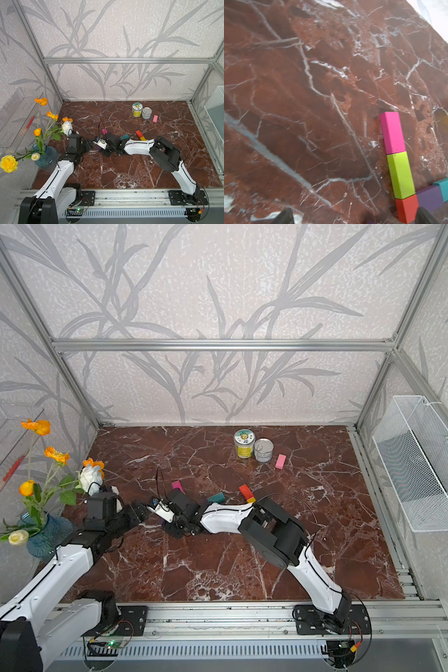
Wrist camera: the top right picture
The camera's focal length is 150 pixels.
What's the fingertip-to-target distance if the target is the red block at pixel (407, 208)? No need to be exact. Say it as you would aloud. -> Fifteen centimetres.
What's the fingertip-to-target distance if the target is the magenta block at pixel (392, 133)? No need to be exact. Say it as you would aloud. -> Fifteen centimetres.
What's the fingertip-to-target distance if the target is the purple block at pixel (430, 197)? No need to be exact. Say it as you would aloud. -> Nineteen centimetres.
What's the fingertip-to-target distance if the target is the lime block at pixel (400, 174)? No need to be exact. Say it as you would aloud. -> Fourteen centimetres.
